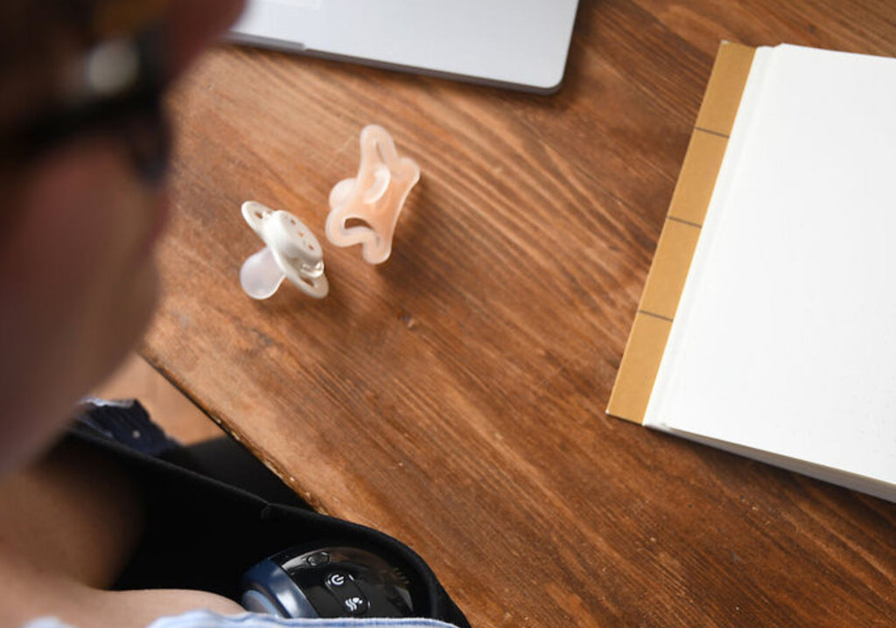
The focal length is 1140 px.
Pixel (322, 534) is how far from the camera (mm)? Answer in JSON.
=> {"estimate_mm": 391}
Pixel (700, 350) is how far from the camera (mm)? Answer in JSON.
=> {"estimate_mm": 407}
The white pacifier at (282, 254) is how far from the camera (mm)? Answer in JSON.
=> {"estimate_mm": 415}
Pixel (489, 264) is how far from the camera (mm)? Answer in JSON.
=> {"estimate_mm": 430}
Pixel (587, 376) is how far from the camera (mm)? Answer in JSON.
=> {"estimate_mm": 418}
Roughly how far is pixel (587, 376) from the white pacifier at (282, 254) in the actual scene (mm)? Answer in JSON.
=> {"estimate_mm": 120}
